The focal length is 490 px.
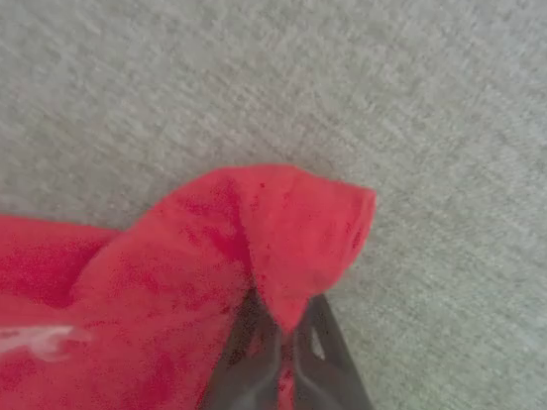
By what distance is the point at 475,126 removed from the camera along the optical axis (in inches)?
3.86

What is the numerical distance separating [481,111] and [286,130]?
3.9 cm

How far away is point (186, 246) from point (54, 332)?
2.8 centimetres

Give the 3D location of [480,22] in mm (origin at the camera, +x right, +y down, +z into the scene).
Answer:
(40, -35, 97)

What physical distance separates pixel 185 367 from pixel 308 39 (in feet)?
0.21

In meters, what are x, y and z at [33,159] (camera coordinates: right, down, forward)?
(-0.042, -0.008, 0.085)

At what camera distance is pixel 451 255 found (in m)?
0.10

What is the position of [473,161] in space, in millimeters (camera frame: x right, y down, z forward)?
(39, -8, 98)

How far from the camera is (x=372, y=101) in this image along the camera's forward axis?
0.09 m

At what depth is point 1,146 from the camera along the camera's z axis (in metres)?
0.08

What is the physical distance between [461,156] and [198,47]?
0.05 metres

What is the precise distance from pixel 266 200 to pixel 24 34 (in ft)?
0.16

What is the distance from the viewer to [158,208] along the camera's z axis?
85 mm

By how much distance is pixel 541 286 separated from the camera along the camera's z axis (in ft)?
0.34

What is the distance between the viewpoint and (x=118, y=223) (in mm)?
87

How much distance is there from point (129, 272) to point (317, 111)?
0.04 meters

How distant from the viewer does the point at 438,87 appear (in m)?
0.10

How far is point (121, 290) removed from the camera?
84mm
